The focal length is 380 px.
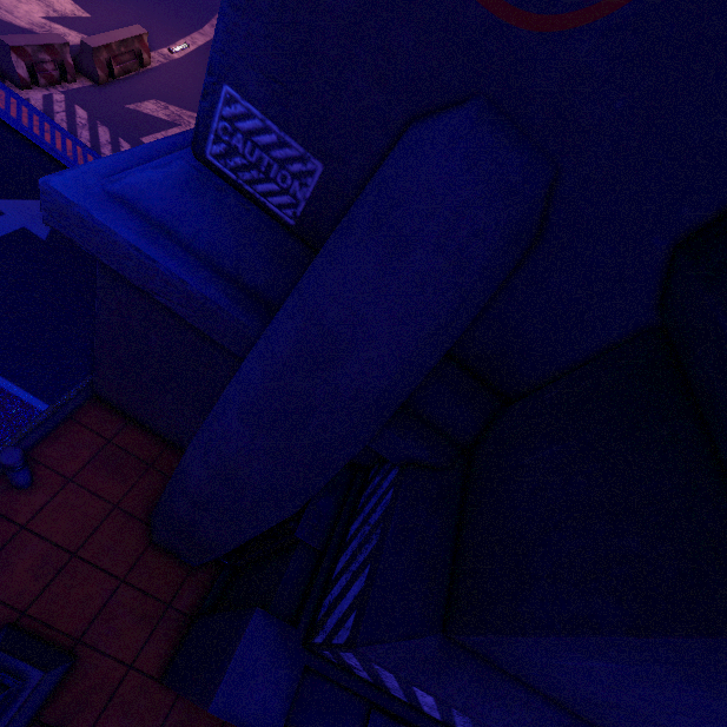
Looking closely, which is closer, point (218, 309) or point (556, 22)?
point (556, 22)

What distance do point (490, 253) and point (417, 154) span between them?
0.79 m

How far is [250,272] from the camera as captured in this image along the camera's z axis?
11.1 ft

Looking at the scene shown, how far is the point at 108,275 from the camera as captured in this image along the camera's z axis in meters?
3.87

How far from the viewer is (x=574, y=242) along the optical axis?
8.79 ft

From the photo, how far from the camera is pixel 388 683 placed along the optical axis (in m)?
3.16

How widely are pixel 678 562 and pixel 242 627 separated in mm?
3290

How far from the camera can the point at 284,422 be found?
2785 mm

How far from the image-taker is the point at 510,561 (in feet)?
8.34

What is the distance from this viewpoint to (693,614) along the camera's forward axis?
160cm

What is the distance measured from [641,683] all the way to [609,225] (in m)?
2.71

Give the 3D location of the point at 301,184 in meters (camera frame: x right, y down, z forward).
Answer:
(-0.50, -1.44, 3.05)

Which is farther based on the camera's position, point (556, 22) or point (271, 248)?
point (271, 248)

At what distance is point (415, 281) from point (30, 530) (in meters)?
5.78

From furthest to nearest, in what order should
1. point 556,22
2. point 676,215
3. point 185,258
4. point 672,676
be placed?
point 185,258 → point 676,215 → point 556,22 → point 672,676

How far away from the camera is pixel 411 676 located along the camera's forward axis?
2751 mm

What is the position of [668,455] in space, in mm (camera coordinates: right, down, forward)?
(1695, 511, 2104)

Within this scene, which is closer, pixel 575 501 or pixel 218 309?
pixel 575 501

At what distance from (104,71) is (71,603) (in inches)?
481

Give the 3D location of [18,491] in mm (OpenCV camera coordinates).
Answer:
(-4526, 1684, 4886)

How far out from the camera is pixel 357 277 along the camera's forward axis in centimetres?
248

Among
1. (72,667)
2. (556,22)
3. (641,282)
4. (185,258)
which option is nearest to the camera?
(556,22)

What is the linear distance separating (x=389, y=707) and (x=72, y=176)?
5420mm
